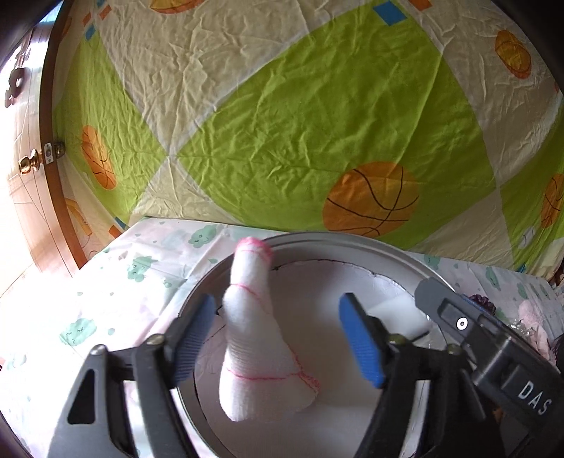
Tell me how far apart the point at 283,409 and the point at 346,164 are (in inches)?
10.72

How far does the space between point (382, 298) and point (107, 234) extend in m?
0.674

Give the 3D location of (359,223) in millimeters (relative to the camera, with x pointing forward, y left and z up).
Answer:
(319, -130, 28)

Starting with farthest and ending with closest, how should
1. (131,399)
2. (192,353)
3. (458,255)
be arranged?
(458,255) > (131,399) > (192,353)

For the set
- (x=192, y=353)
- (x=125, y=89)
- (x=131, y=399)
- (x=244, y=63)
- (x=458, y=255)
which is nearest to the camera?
(x=192, y=353)

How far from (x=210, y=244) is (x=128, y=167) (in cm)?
23.3

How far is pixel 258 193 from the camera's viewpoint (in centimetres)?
31.3

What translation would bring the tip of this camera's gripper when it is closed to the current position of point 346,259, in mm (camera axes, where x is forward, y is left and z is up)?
(145, -94, 10)

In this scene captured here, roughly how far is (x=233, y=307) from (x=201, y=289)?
0.089m

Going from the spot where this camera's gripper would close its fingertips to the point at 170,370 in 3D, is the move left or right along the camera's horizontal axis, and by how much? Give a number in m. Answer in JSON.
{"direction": "left", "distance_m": 0.040}

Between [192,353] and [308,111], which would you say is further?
[308,111]

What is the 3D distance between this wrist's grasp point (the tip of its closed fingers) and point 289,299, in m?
0.119

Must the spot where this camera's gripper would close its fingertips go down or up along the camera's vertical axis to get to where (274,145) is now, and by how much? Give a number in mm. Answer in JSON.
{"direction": "up", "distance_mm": 160}

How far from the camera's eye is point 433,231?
31.3 cm

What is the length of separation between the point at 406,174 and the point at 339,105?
13.1 centimetres

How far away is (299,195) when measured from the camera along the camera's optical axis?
30.1cm

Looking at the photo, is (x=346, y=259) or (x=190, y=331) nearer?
(x=190, y=331)

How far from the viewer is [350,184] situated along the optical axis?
0.276 m

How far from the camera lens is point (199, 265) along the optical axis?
29.6 cm

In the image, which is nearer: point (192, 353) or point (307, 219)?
point (192, 353)

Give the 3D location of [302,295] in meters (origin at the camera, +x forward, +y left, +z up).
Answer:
(0.250, -0.032, -0.064)

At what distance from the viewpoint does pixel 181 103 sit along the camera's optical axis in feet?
0.804

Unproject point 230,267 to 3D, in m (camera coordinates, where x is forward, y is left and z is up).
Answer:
(0.217, 0.047, -0.028)

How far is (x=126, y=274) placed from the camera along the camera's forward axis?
0.264 meters

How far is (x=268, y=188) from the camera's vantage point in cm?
30.4

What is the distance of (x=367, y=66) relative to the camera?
180mm

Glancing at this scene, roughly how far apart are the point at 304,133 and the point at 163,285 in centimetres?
26.8
